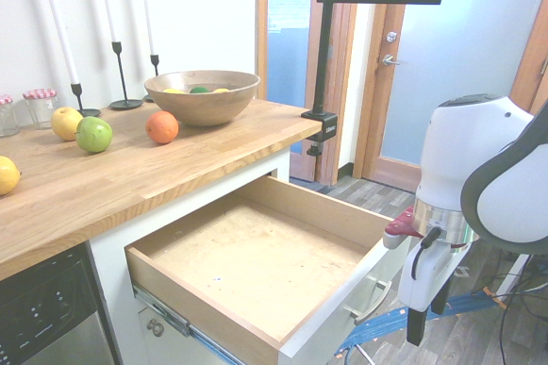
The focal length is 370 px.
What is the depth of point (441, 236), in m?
0.468
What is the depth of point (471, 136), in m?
0.415
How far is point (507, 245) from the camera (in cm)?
34.8
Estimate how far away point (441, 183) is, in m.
0.450
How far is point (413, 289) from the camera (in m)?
0.456
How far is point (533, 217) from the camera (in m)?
0.318
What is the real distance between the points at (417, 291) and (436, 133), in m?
0.193
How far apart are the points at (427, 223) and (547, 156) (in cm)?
18.1
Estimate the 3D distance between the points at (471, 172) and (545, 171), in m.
0.118
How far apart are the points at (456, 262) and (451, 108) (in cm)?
22.9
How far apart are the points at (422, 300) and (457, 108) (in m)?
0.229
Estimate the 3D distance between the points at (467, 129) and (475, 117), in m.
0.015
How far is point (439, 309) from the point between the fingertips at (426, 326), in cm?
4.1
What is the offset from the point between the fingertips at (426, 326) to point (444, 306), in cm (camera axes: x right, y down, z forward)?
3.4, -2.9, 1.1
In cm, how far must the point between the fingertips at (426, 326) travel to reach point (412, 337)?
5.1
